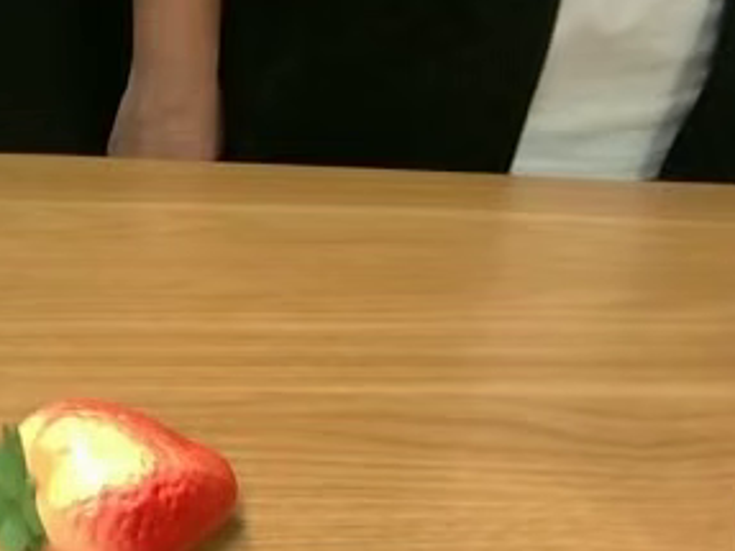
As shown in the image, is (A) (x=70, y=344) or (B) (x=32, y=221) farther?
(B) (x=32, y=221)

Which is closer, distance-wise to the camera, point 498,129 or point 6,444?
point 6,444

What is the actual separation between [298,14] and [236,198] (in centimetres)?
14.1

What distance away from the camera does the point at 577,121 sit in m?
0.701

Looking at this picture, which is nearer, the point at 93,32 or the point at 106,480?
the point at 106,480

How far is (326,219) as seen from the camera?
0.565 meters

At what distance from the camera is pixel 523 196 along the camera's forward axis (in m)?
0.635

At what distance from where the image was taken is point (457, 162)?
69.7 cm

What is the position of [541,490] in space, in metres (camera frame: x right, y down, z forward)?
(0.063, 0.079, 0.375)

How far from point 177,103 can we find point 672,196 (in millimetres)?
318

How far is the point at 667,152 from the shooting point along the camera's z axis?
0.734 meters

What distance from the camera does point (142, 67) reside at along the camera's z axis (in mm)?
651

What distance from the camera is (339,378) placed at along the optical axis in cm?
42.3

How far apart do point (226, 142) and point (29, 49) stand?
14.3 cm

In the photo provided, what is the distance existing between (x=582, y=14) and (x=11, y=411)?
0.454 metres

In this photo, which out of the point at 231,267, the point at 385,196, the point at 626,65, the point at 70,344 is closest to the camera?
the point at 70,344

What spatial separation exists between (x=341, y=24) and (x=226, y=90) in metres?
0.088

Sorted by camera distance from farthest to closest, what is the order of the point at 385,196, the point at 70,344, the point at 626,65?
the point at 626,65, the point at 385,196, the point at 70,344

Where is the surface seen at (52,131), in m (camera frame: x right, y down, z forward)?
(-0.207, -0.095, 0.646)

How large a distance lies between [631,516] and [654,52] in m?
0.401

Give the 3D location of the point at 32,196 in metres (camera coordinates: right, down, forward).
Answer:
(-0.184, -0.044, 0.538)

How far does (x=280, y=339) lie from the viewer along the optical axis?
44.1 centimetres

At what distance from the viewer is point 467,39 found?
660 millimetres
